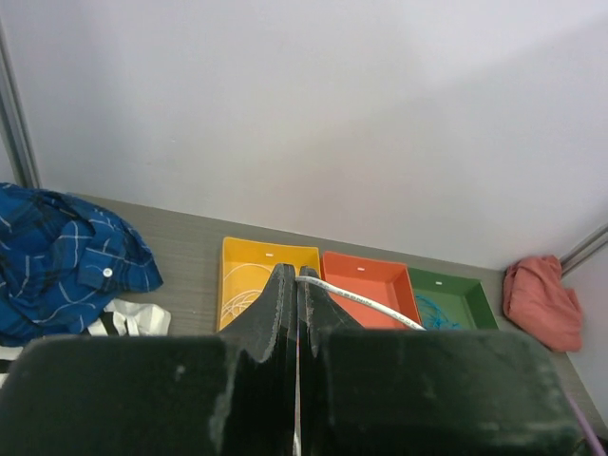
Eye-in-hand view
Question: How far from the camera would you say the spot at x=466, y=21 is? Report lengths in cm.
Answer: Maybe 52.1 cm.

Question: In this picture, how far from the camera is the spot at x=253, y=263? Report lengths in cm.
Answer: It's roughly 73.0 cm from the lens.

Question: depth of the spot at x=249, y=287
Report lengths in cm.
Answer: 69.3 cm from the camera.

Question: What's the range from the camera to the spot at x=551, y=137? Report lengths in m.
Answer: Looks like 0.664 m.

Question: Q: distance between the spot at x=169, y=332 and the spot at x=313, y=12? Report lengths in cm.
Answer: Around 52.1 cm.

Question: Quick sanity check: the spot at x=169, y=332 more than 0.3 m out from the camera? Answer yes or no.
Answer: yes

